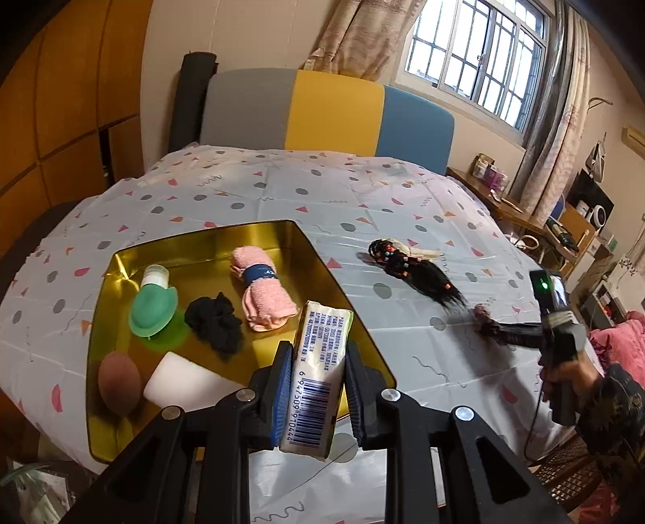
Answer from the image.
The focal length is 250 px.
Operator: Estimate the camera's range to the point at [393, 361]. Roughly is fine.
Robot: 27 cm
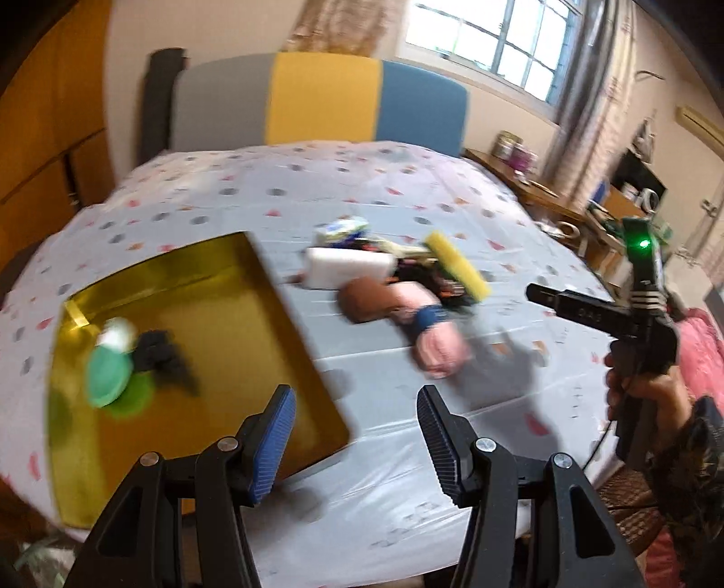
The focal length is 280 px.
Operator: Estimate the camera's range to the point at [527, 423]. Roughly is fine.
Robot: 26 cm
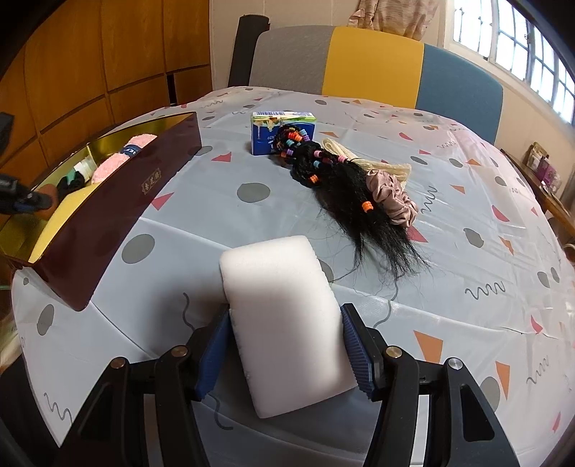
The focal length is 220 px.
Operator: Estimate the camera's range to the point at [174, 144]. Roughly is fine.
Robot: 21 cm
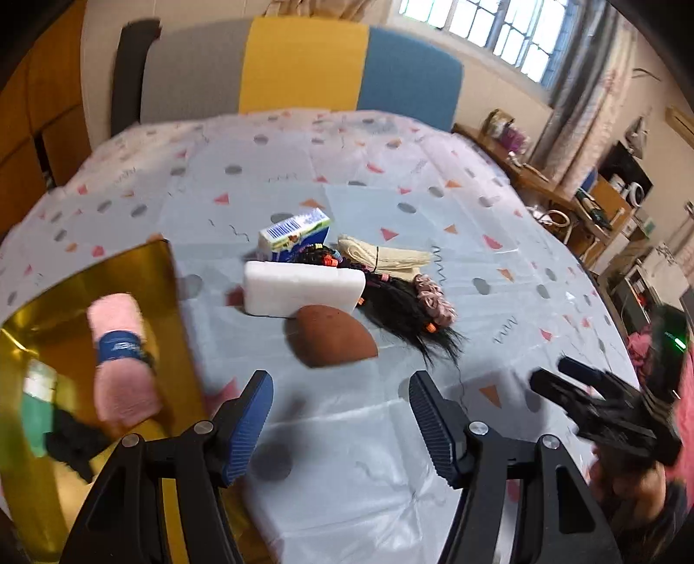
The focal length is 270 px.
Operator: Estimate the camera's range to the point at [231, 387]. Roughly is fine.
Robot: 19 cm
